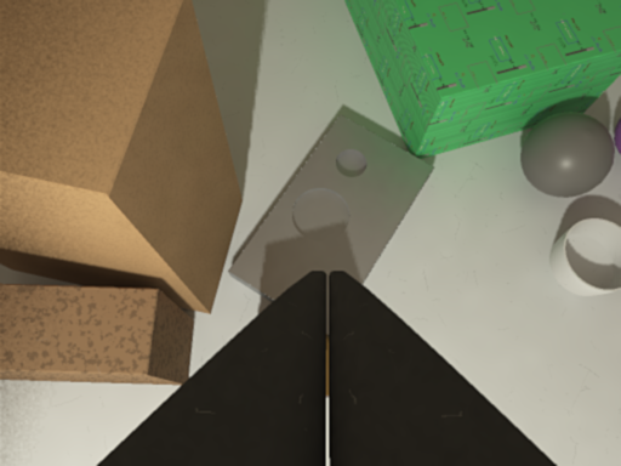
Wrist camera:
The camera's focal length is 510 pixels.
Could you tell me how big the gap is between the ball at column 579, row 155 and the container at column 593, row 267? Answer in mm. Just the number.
20

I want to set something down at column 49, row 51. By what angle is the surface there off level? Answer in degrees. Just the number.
0

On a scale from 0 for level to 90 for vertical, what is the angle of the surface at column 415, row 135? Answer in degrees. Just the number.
90

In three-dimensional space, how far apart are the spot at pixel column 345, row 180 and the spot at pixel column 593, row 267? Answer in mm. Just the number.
210

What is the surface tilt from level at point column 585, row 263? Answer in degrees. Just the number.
0

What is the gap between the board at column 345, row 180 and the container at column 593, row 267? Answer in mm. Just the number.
111

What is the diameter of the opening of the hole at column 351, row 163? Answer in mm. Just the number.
25

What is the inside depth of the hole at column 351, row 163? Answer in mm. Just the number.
9

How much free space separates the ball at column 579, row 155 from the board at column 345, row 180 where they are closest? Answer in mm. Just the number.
68

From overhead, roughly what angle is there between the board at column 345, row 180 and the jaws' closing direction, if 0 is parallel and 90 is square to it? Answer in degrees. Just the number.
58

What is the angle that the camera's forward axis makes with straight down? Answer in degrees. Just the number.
19

